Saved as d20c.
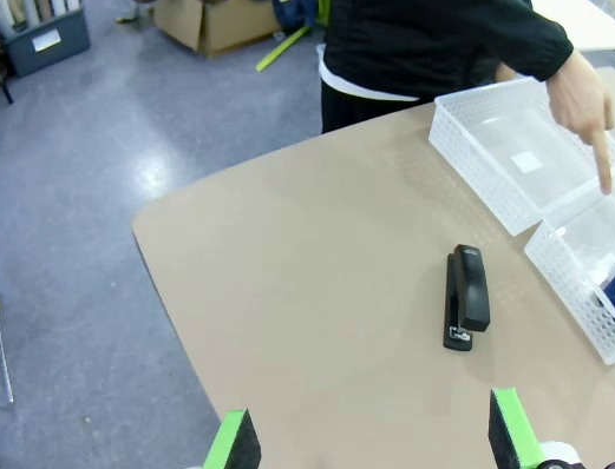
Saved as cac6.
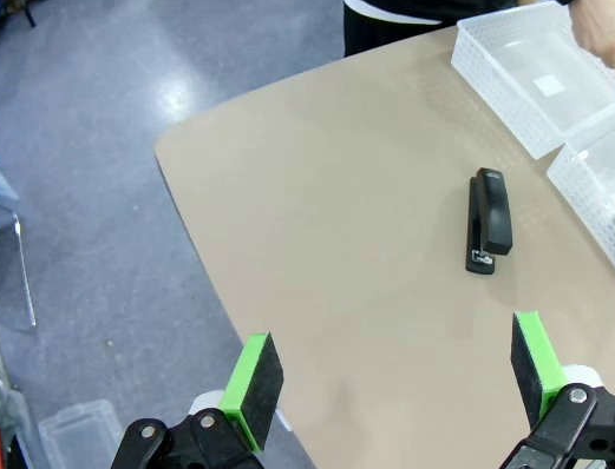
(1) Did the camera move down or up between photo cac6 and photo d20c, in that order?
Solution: up
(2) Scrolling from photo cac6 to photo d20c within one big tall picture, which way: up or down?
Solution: up
